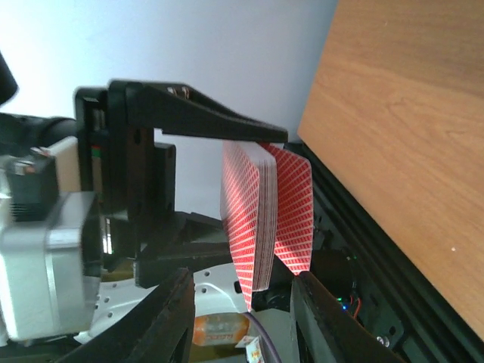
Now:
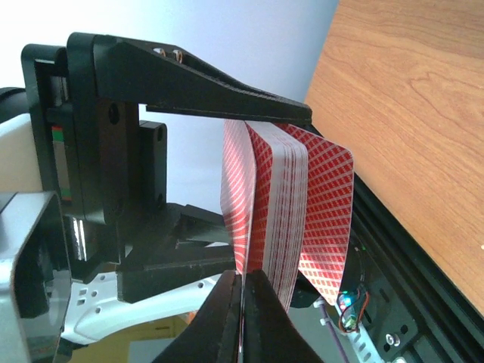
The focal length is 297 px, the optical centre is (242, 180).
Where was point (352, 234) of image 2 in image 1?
[343, 245]
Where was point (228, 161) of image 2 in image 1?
[225, 174]
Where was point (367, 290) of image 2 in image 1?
[358, 296]
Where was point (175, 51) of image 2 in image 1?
[184, 89]
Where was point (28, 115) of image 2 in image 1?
[75, 137]
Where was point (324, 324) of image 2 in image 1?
hidden
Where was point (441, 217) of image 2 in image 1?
[418, 224]
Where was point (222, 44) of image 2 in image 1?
[223, 74]
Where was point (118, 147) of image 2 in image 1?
[141, 159]
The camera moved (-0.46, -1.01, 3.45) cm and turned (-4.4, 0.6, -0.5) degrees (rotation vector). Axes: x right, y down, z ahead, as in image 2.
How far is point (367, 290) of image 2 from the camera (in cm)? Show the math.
Match in image 1: (358, 296)
Lens distortion: small
Corrected for the turn = (358, 296) rotated by (4.4, -0.6, 0.5) degrees = (351, 271)
Shift in y = 271 − 290 = -19 px
Pixels from centre = 271 − 180 = 91 px
Depth = (focal length × move down − pixels from centre × move ahead) / shift = (297 × (-1.01) − 91 × 3.45) / (-19) = (-299.97 − 313.95) / (-19) = -613.92 / (-19) = 32.3 cm
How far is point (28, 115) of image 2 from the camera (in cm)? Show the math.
Match in image 1: (75, 137)
Lens distortion: small
Corrected for the turn = (75, 137) rotated by (4.4, -0.6, 0.5) degrees = (69, 112)
Shift in x = 69 − 28 = 41 px
Pixels from centre = 69 − 242 = -173 px
Depth = (focal length × move right − pixels from centre × move ahead) / shift = (297 × (-0.46) − (-173) × 3.45) / 41 = (-136.62 − (-596.85)) / 41 = 460.23 / 41 = 11.2 cm
